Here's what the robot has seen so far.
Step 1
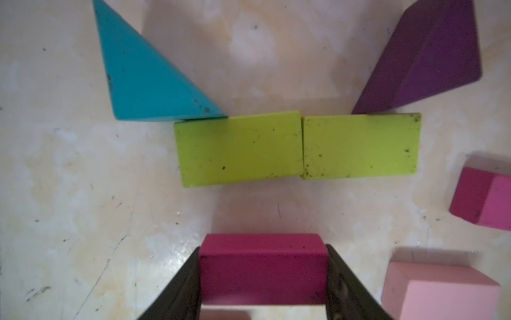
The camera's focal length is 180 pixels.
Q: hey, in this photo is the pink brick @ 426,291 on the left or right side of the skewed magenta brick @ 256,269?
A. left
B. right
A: B
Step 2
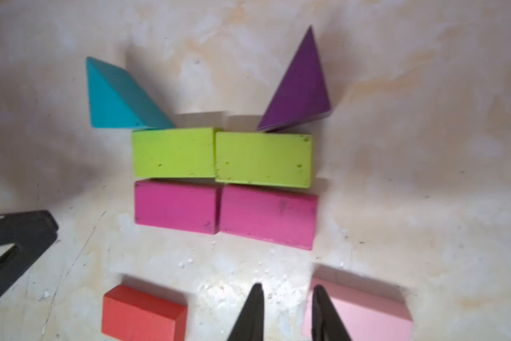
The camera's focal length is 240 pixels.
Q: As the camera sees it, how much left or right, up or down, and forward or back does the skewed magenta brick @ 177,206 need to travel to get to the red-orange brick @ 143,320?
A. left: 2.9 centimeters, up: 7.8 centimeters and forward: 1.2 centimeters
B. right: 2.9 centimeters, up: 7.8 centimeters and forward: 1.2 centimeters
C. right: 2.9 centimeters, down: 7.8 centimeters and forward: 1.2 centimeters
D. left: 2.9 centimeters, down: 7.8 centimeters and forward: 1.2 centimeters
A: D
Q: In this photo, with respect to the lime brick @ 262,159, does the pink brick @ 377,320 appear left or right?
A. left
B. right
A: B
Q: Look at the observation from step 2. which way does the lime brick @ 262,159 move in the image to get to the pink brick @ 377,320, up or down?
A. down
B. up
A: A
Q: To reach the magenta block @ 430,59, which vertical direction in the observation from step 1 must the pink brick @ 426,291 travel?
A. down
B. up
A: B
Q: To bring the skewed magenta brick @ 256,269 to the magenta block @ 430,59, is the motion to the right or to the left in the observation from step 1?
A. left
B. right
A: B
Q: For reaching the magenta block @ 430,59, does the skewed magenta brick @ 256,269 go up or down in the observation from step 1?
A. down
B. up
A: B
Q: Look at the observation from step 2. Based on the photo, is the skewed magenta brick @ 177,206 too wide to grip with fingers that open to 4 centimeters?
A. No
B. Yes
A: A
